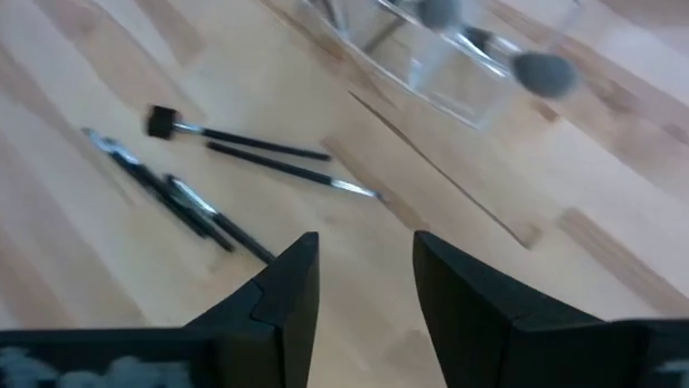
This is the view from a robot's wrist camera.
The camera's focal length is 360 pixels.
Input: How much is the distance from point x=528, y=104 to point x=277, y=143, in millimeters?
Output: 182 mm
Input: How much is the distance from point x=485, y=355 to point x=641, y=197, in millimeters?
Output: 240 mm
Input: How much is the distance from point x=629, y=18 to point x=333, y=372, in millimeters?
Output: 323 mm
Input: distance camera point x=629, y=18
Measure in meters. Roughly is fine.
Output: 0.26 m
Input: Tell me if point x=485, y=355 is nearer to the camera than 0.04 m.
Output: nope
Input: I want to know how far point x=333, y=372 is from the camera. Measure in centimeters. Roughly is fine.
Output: 24 cm
